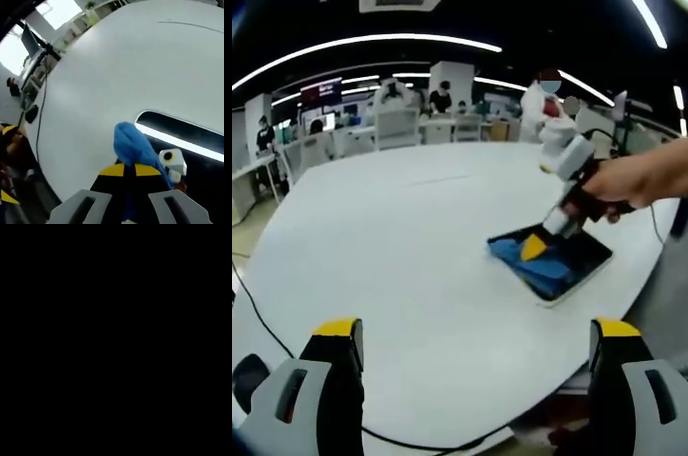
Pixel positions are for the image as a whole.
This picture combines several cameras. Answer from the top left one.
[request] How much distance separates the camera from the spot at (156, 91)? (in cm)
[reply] 16.0 cm, roughly.
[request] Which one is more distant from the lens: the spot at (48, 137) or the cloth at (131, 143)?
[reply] The spot at (48, 137), it's more distant.
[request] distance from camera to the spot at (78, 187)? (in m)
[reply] It's roughly 0.158 m from the lens.
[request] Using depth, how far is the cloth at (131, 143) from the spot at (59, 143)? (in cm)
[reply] Looks like 19.0 cm.
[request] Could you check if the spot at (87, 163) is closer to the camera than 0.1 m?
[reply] No
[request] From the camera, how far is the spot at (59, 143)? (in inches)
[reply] Looks like 8.8 in.
